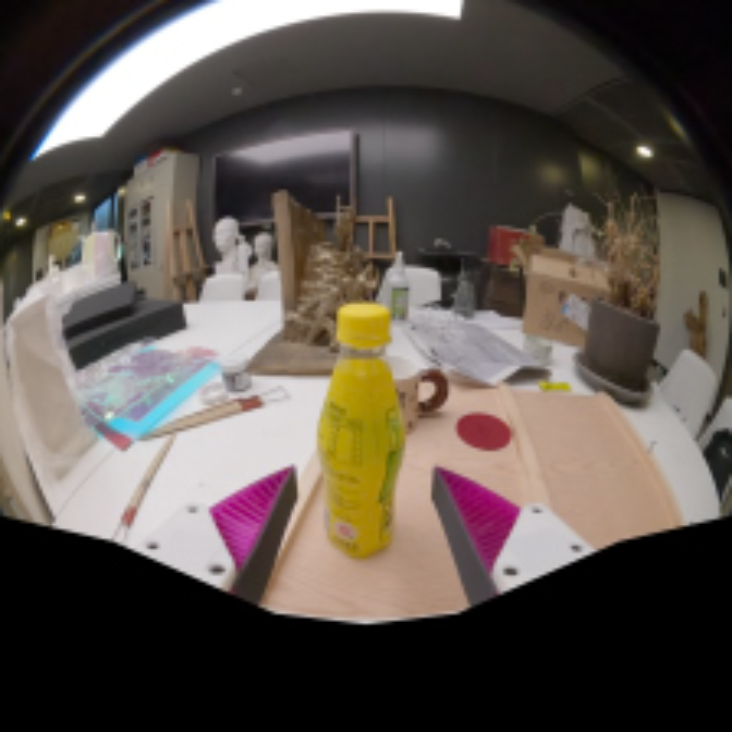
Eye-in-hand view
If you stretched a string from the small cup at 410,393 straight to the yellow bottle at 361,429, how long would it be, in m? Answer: 0.227 m
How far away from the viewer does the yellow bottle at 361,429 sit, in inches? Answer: 6.5 in
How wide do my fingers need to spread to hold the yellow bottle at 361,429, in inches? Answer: 2.1 in
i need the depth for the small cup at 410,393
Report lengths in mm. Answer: 384 mm
